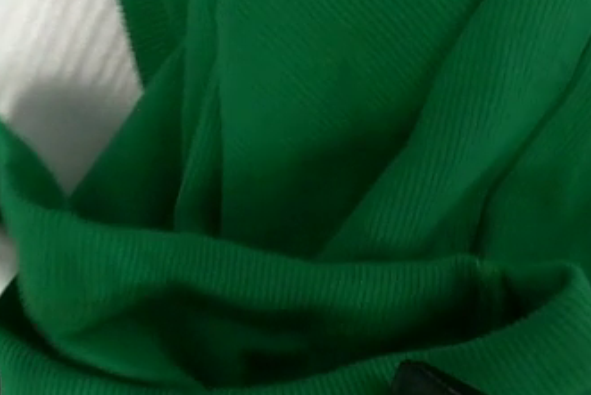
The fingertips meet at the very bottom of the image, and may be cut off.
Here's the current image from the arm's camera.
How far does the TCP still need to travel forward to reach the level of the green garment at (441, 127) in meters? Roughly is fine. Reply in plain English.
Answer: 0.04 meters from the fingertips.
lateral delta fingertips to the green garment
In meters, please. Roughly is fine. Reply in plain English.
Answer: For the green garment: 0.05 meters to the right.
